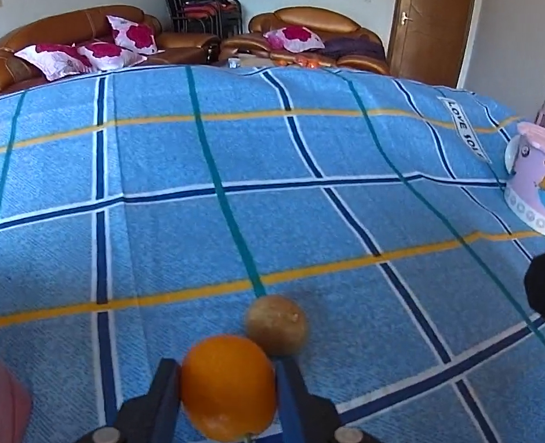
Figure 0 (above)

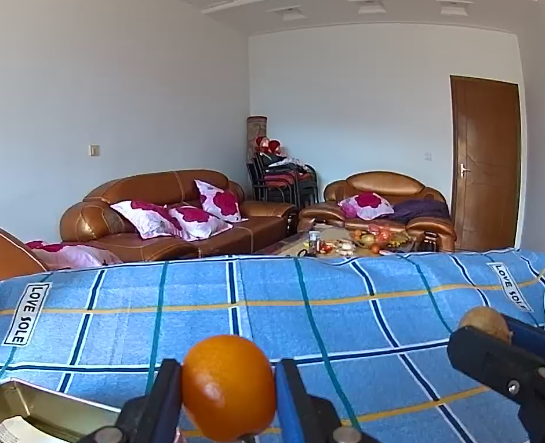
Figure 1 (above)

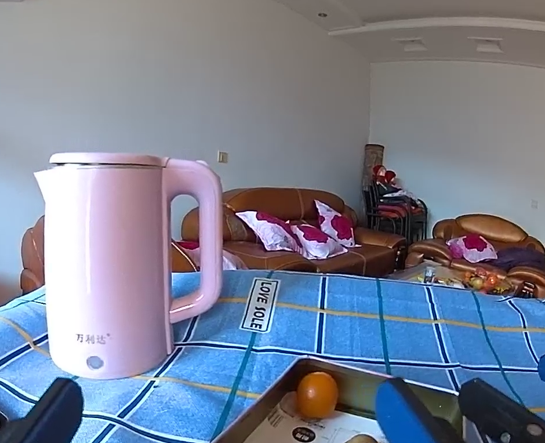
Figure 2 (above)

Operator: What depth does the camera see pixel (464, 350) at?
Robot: 0.37 m
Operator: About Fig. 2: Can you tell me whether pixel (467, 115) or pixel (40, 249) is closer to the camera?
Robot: Pixel (40, 249)
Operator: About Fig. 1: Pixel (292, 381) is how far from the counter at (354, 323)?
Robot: 0.27 m
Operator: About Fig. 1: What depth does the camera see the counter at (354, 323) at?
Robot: 0.35 m
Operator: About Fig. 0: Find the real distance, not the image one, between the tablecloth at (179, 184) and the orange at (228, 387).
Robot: 0.15 m
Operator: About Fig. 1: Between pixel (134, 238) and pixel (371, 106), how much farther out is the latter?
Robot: 1.98 m
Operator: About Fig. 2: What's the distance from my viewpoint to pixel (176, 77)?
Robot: 2.47 m
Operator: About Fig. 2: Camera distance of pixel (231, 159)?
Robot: 2.95 m
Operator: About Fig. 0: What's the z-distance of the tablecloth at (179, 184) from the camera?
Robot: 0.23 m
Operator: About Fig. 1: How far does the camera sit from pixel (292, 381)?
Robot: 0.10 m
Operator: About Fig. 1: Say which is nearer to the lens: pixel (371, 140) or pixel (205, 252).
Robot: Pixel (205, 252)
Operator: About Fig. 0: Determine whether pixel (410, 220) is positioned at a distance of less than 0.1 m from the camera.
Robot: No
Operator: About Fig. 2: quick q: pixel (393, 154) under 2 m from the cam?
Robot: No
